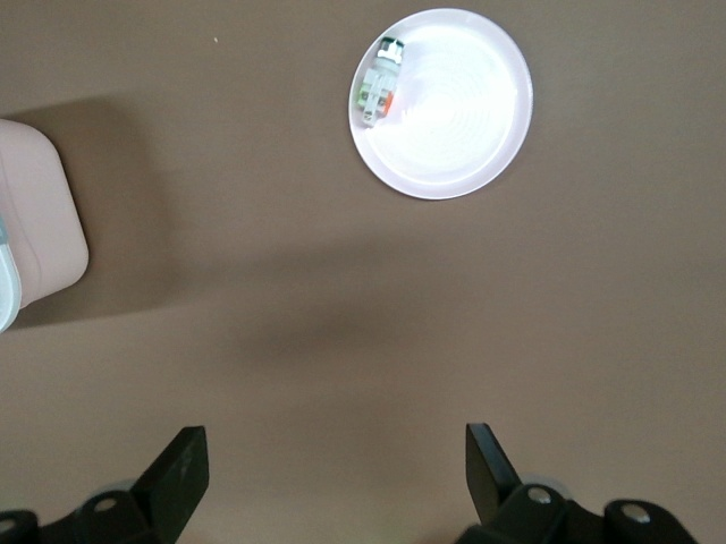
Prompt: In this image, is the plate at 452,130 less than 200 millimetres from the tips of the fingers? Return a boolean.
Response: false

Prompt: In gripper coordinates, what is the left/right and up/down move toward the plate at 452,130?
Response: right: 106 millimetres / up: 175 millimetres

